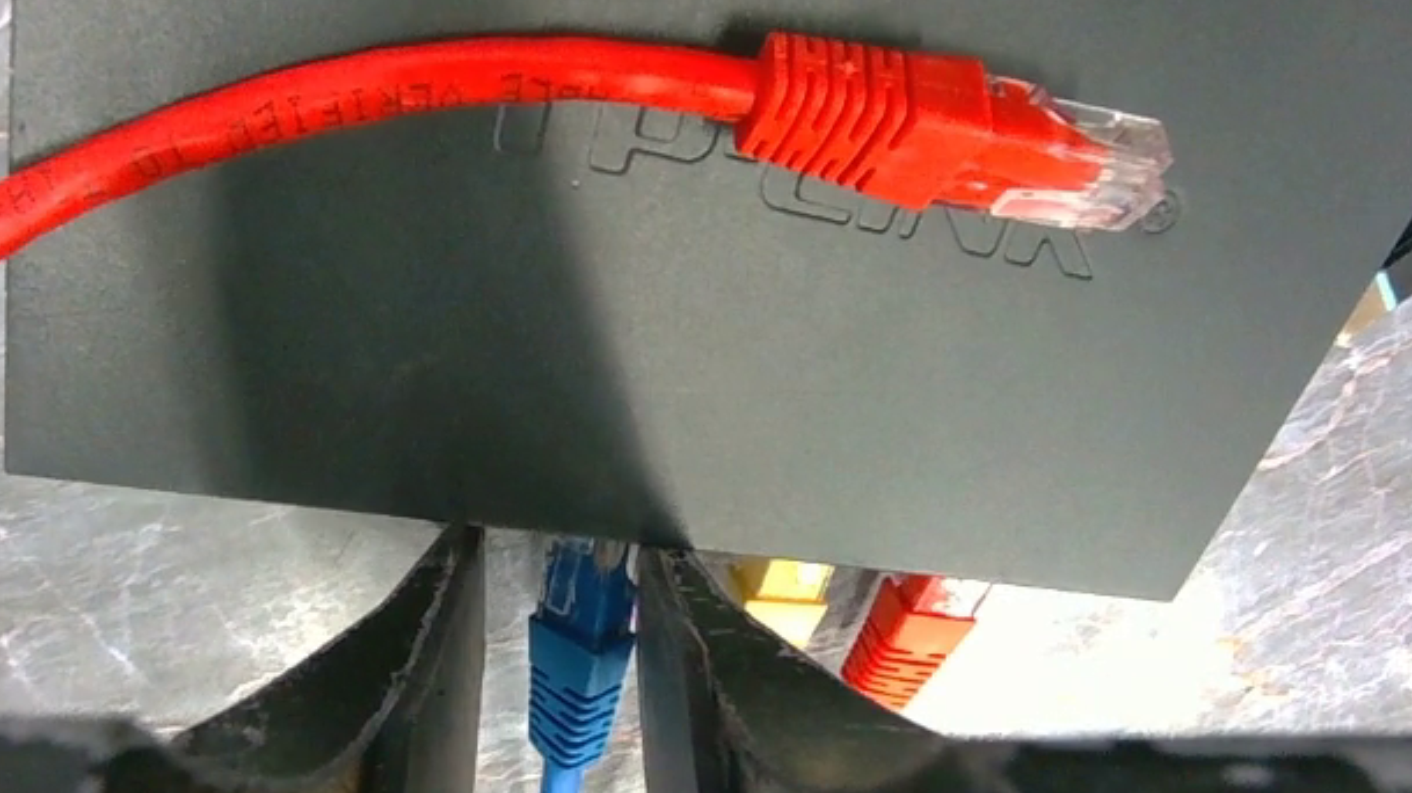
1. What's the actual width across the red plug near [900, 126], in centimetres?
1.5cm
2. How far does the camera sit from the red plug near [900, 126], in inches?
3.9in
